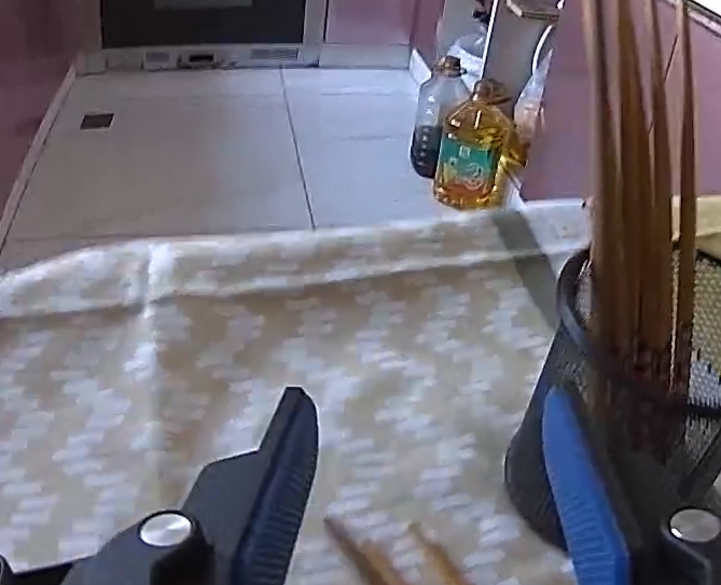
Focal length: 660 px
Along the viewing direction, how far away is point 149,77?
220.4 centimetres.
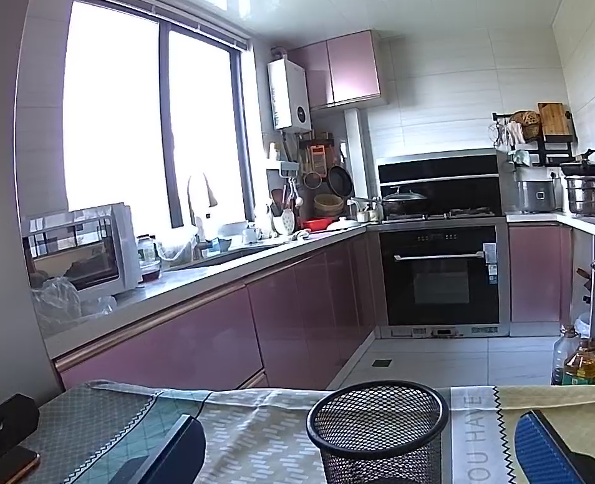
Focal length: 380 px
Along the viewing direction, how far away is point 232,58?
247.9 centimetres.
